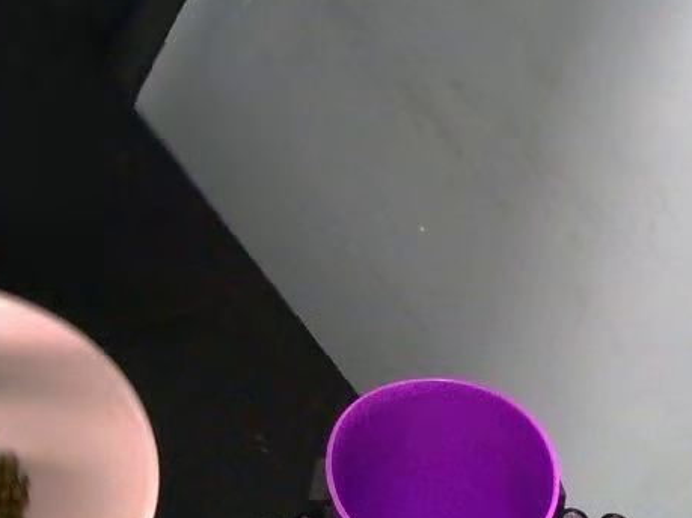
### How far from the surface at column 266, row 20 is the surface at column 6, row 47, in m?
About 0.399 m.

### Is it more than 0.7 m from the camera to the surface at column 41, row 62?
No.

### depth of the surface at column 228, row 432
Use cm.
Looks like 37.2 cm.

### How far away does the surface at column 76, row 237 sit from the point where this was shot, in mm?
Looks like 402 mm.

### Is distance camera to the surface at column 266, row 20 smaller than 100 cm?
Yes.

